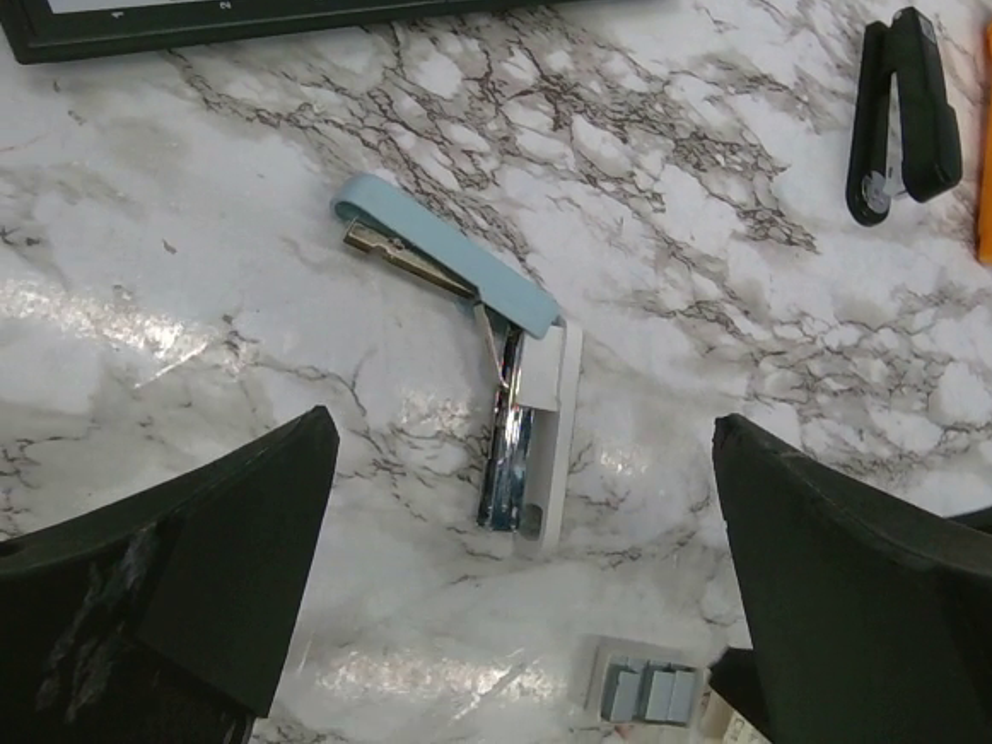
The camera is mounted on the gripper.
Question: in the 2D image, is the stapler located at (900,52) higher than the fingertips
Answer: Yes.

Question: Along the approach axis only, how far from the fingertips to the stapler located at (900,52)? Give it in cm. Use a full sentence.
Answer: The approach depth from the fingertips to the stapler located at (900,52) is about 35.2 cm.

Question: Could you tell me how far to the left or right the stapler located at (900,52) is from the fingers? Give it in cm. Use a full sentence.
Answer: Centering the tool tip on the stapler located at (900,52) calls for a sideways translation of 24.0 cm right.

